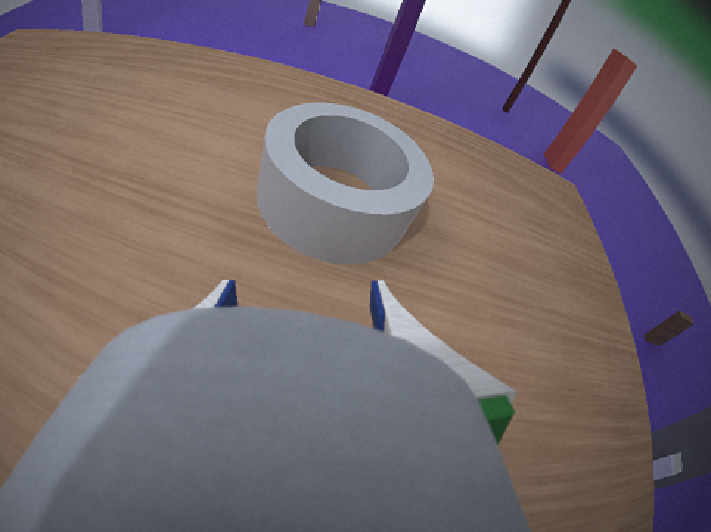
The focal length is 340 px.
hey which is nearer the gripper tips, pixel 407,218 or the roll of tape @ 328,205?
The roll of tape
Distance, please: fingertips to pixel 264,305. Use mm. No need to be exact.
66 millimeters
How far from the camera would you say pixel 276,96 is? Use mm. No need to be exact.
322 millimeters
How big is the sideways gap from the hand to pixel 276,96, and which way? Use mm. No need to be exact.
44 millimeters to the left
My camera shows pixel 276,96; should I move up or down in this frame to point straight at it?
Up
